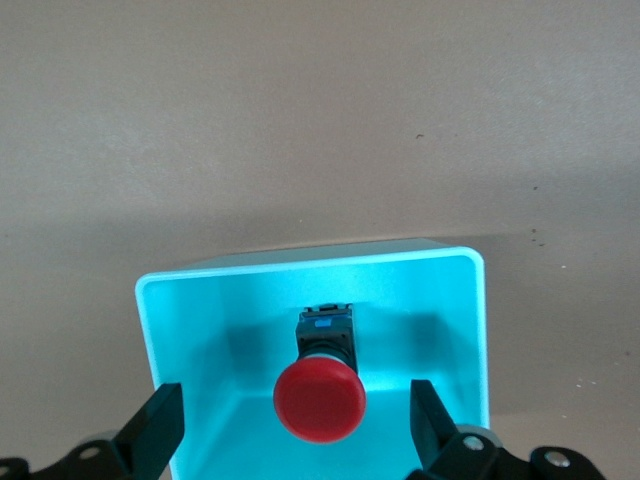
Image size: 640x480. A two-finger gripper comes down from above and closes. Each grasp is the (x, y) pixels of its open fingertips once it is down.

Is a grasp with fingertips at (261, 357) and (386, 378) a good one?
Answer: Yes

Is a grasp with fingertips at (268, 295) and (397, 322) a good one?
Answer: No

